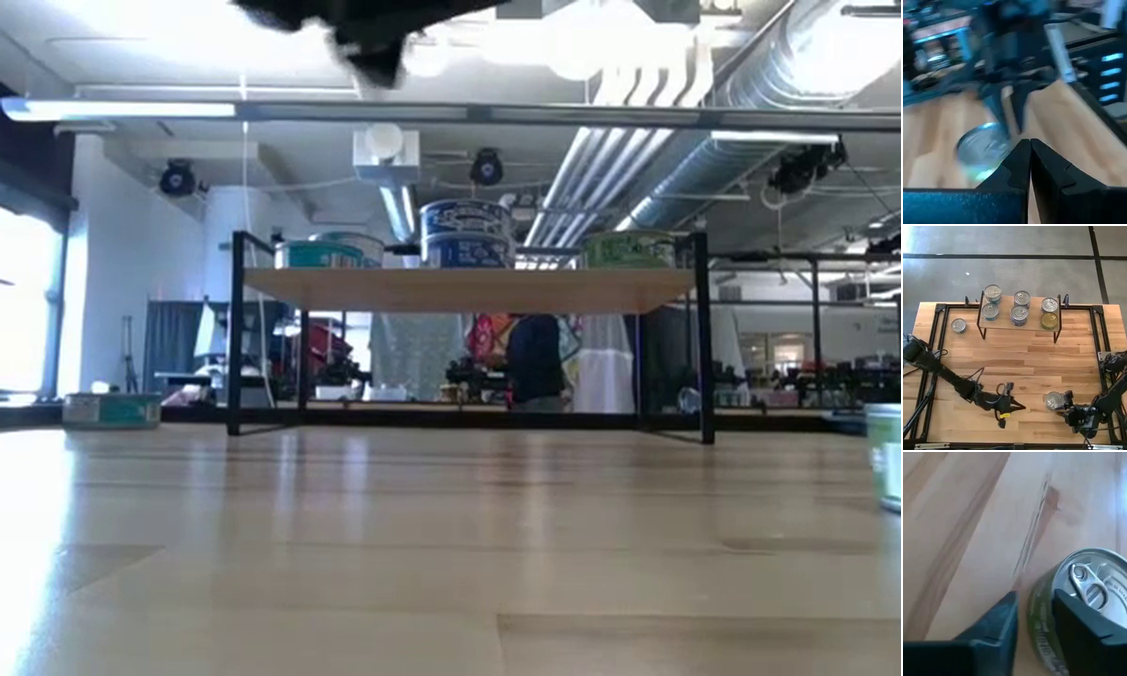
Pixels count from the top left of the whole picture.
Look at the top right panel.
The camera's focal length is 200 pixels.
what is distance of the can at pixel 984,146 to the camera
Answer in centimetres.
31.6 cm
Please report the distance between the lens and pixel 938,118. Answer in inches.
16.7 in
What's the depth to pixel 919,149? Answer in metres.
0.354 m
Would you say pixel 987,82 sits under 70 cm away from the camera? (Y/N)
Y
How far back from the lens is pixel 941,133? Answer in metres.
0.378 m
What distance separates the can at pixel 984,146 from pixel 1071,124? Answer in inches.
5.8 in
